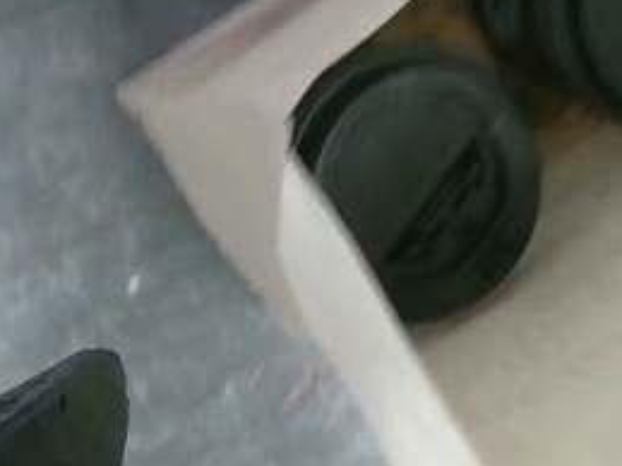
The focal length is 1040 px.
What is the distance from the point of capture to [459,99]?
0.320m

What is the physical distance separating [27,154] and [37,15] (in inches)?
2.05

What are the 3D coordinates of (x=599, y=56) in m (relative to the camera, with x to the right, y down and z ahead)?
(0.092, -0.056, 0.323)

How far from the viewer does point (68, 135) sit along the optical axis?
410mm

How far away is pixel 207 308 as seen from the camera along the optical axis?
0.431m

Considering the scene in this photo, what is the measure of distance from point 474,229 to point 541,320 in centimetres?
4.4

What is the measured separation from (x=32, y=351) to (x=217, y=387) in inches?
2.90

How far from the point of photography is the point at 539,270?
0.329 m

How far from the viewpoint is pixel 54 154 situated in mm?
410

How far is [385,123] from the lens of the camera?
31.8 centimetres

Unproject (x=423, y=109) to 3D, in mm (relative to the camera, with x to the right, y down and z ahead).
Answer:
(35, -38, 320)

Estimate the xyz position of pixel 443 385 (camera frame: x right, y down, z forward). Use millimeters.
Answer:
(37, 43, 289)

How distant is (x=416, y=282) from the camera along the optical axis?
332 mm

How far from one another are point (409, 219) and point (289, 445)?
15.7 cm

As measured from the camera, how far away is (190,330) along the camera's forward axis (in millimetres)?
430

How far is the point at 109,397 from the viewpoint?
14.5 cm
